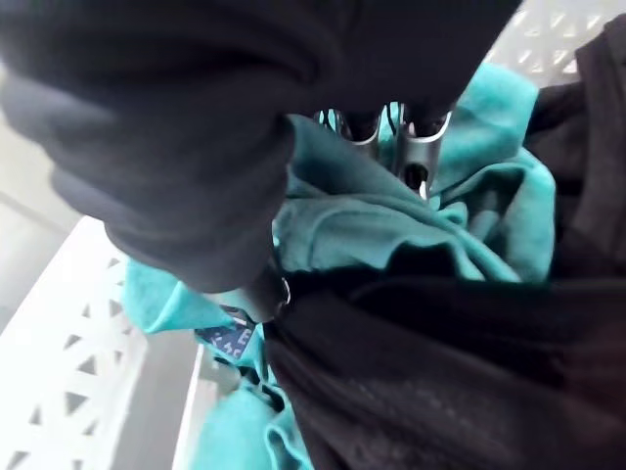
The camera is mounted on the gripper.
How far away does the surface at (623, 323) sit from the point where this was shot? 72 millimetres.
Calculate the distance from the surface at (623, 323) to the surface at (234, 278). 96 millimetres.
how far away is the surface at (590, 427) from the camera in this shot 65 millimetres.
